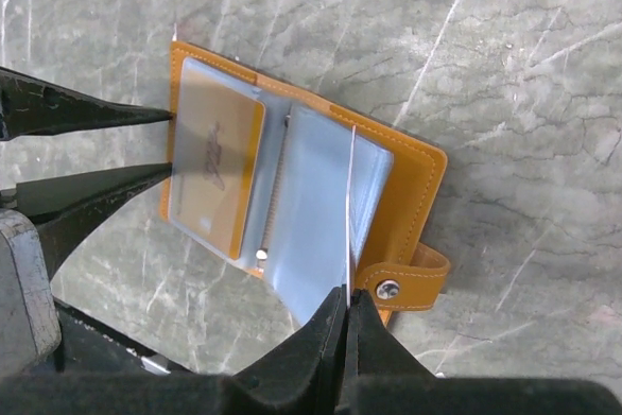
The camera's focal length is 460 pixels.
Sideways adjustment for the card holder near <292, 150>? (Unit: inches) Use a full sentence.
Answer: Measured sideways from the fingers, the position of the card holder near <292, 150> is 1.1 in left.
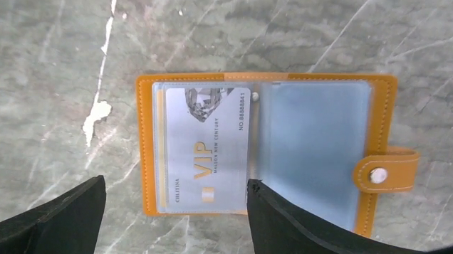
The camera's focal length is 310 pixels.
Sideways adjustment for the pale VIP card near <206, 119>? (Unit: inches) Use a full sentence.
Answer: Measured sideways from the fingers, the position of the pale VIP card near <206, 119> is 0.7 in right.
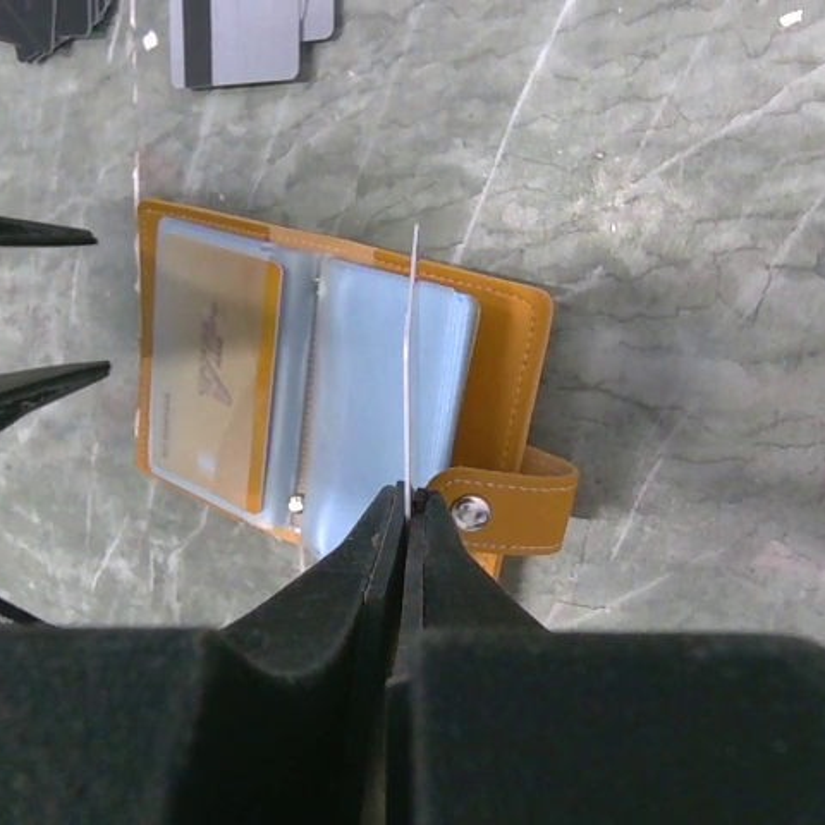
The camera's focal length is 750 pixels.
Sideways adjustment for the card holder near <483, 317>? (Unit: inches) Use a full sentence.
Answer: Measured sideways from the fingers, the position of the card holder near <483, 317> is 0.7 in right.
